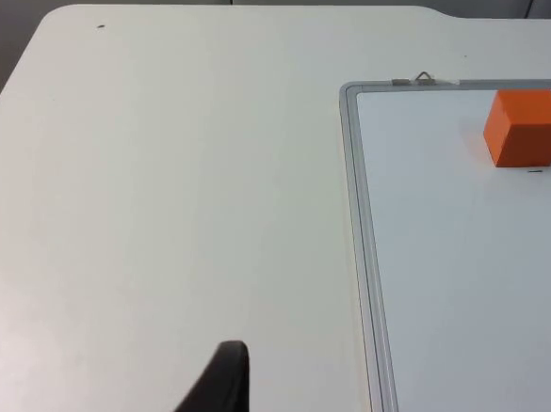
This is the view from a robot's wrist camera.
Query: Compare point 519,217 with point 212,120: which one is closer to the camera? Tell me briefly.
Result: Point 519,217, I think.
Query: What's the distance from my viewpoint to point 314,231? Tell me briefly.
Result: The depth is 19.4 inches.
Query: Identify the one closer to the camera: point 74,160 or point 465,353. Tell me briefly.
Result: Looks like point 465,353.
